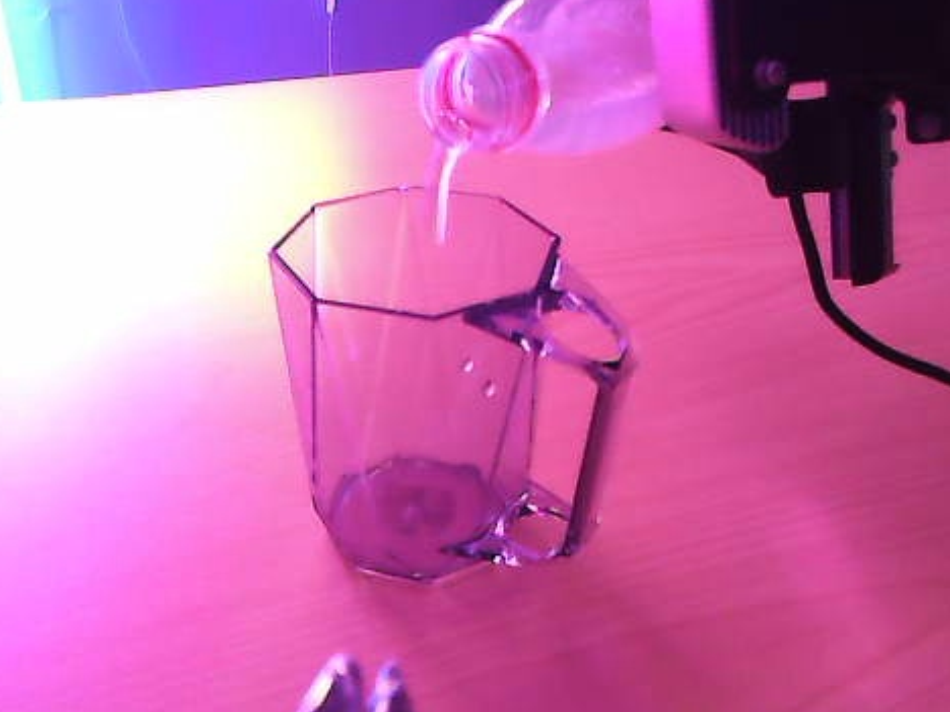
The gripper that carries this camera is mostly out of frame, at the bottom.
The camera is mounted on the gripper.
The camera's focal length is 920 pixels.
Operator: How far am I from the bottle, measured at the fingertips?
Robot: 0.200 metres
